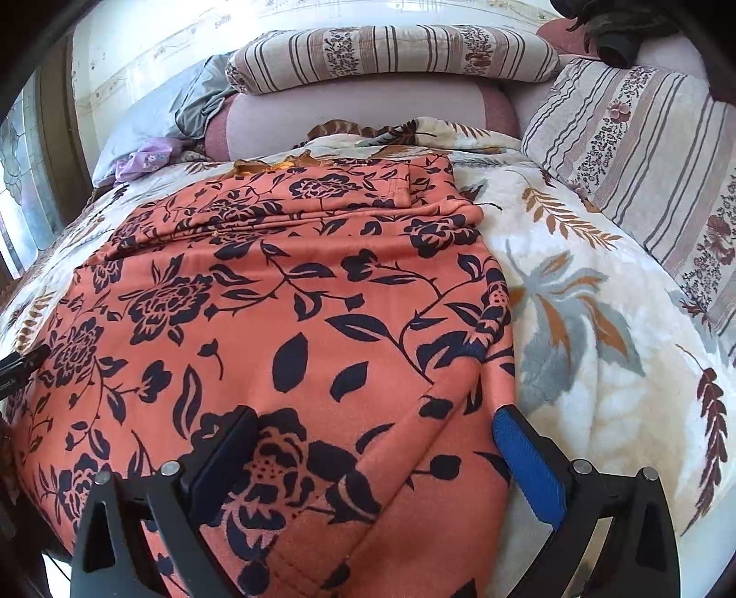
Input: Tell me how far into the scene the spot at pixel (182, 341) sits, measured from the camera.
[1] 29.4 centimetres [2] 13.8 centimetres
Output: [2]
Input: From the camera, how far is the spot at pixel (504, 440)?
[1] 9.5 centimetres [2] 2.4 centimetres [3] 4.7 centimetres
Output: [1]
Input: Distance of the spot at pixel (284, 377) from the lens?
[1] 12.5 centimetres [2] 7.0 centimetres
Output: [1]
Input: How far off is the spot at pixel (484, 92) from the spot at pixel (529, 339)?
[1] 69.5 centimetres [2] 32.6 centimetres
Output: [1]
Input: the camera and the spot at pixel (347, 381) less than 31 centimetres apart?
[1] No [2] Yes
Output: [2]
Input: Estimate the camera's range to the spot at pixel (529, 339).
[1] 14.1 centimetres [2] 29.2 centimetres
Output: [1]
